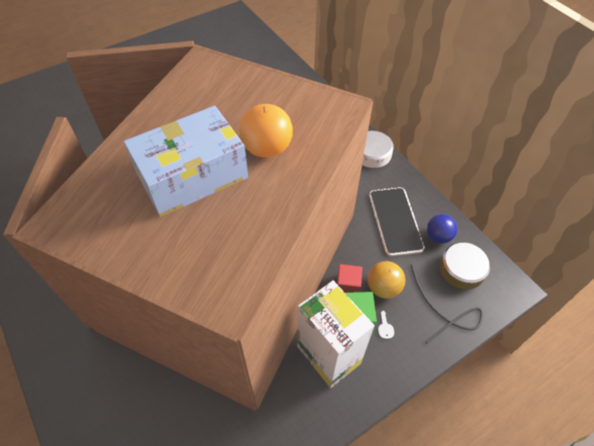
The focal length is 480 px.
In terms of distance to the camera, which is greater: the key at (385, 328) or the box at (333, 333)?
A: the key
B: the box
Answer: A
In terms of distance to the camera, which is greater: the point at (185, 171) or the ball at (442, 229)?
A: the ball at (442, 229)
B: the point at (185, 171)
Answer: A
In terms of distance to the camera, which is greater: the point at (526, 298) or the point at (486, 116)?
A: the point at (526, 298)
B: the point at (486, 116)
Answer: B
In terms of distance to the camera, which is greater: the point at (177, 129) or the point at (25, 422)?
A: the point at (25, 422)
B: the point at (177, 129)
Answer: A
